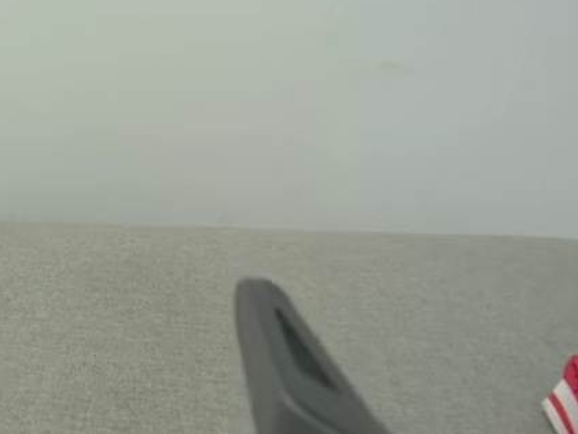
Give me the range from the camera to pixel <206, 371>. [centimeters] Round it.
Approx. 35 centimeters
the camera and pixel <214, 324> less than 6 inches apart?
No
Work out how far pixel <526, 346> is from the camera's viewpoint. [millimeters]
Approx. 411 millimeters
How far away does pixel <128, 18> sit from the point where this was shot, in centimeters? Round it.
Approx. 61 centimeters
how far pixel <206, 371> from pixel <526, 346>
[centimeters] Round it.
Approx. 18 centimeters
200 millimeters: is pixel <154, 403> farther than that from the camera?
Yes
